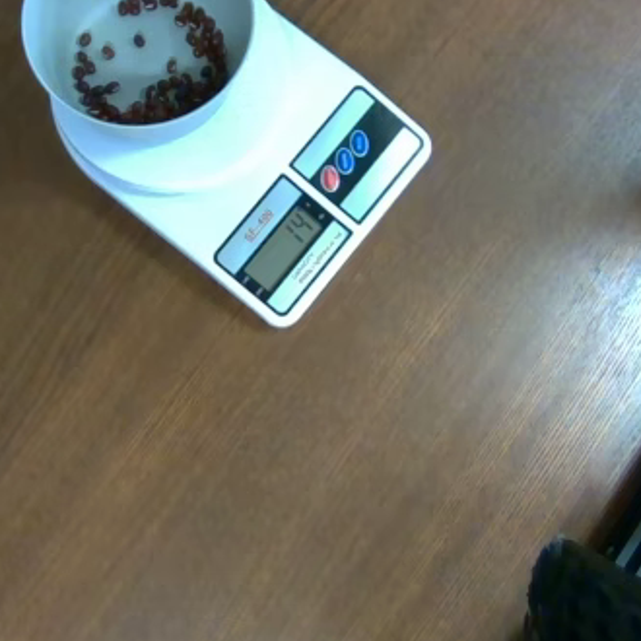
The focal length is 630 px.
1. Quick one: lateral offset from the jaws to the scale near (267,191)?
0.5in to the right
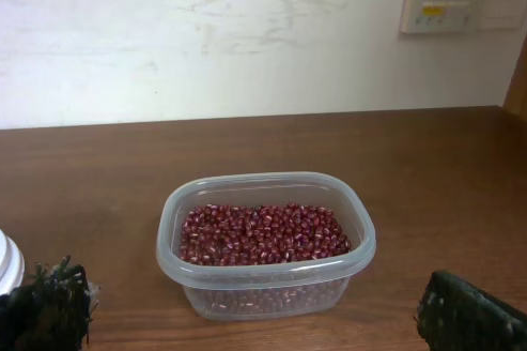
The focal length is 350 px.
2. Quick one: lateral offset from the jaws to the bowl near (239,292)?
0.6in to the left
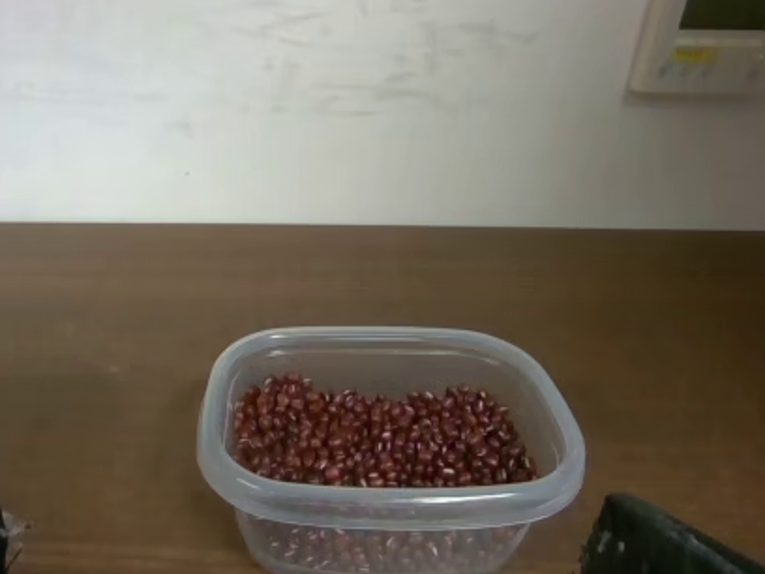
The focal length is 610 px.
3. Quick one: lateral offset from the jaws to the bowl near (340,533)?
0.5in to the right
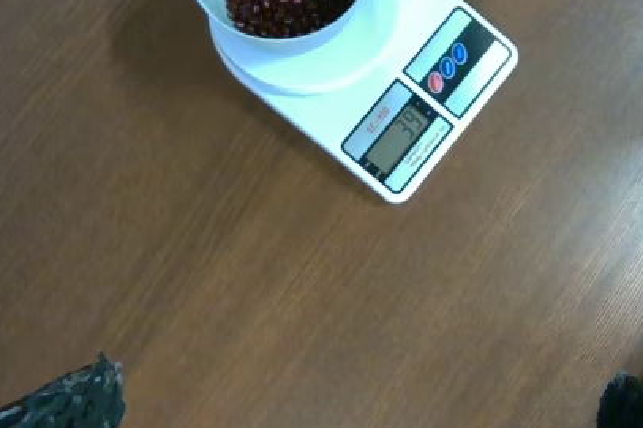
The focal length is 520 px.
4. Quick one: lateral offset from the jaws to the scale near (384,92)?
0.5in to the right
